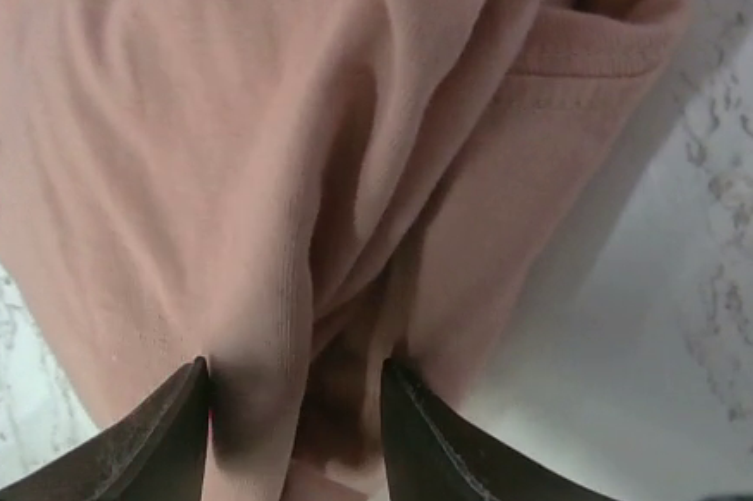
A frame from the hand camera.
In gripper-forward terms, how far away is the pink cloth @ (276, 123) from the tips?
Looks like 17 millimetres.
